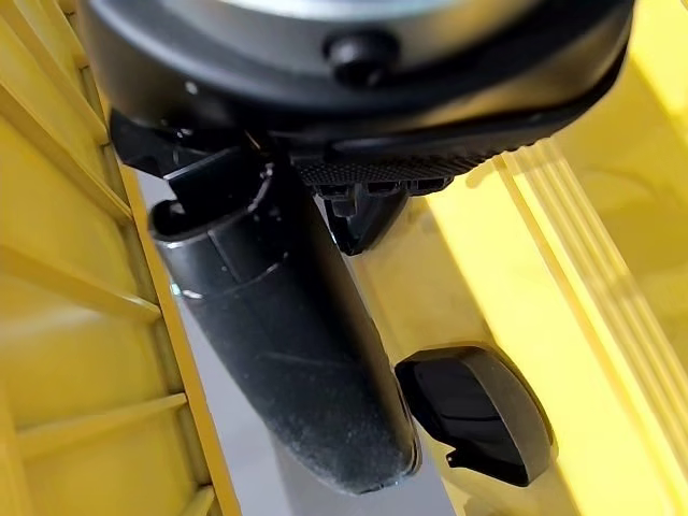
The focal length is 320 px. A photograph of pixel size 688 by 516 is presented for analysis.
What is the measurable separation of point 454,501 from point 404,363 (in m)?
0.28

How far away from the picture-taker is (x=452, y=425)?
0.43m

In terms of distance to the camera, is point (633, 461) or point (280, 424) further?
point (633, 461)

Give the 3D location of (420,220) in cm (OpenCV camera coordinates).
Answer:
(8.5, -5.3, 36.0)

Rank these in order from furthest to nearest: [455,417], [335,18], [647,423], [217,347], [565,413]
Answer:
[455,417]
[565,413]
[647,423]
[217,347]
[335,18]

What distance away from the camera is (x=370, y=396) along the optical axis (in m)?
0.07

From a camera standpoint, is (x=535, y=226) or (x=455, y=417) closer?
(x=535, y=226)

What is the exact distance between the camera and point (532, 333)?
0.26m

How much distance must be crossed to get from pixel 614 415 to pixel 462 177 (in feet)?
0.67

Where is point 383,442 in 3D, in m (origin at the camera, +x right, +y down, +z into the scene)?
(0.009, 0.041, 0.075)

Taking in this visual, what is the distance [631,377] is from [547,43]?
0.814ft

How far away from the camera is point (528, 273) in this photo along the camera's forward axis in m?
0.24

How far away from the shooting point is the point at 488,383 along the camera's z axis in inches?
11.46

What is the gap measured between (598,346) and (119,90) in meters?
0.27

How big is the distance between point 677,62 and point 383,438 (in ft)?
1.78

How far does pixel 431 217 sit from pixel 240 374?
30.7cm

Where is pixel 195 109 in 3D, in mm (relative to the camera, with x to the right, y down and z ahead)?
(-22, -24, 48)

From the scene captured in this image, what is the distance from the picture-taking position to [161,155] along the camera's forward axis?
0.05 m

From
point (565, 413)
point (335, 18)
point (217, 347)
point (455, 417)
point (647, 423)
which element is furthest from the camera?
point (455, 417)

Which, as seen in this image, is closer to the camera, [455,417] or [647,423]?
[647,423]

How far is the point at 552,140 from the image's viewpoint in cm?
24.9

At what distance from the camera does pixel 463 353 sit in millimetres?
319

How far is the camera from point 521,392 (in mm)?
290
